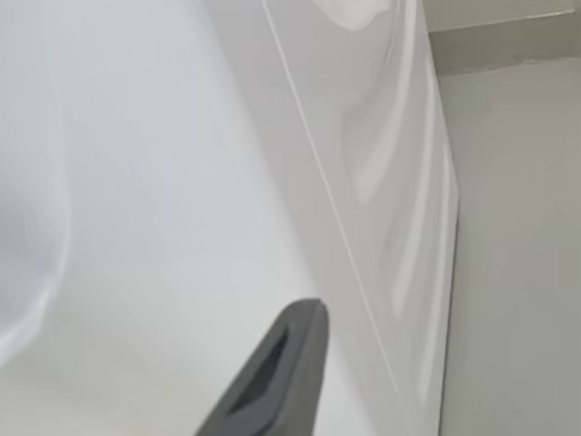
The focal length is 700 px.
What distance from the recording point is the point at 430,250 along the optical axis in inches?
21.89

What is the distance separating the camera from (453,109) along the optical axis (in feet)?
2.859

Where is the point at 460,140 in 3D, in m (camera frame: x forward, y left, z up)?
(0.816, -0.204, 0.095)

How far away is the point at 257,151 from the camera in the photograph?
26.6cm

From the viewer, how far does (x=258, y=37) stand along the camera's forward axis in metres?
0.269

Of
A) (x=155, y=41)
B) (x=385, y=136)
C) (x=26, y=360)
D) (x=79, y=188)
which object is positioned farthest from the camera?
(x=385, y=136)

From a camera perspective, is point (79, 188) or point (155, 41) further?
point (79, 188)

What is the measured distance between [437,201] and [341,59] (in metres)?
0.282

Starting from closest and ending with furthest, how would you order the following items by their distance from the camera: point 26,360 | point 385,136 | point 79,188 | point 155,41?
point 155,41 < point 79,188 < point 26,360 < point 385,136

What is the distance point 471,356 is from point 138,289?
34.9 centimetres

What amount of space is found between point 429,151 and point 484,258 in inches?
5.42

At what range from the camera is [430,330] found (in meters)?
0.534

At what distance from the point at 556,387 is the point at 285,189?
0.354 m

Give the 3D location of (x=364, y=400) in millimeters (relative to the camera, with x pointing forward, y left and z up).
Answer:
(363, -39, -94)

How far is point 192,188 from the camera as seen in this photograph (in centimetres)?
28.2

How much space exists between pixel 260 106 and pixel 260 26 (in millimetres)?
31

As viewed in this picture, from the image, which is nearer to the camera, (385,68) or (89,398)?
(89,398)

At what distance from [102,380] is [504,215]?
17.86 inches

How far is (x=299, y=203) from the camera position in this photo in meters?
0.298

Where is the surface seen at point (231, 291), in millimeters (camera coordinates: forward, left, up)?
(316, 24, -32)

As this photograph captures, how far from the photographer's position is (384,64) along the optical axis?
450 millimetres

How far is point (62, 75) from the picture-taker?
0.263 meters
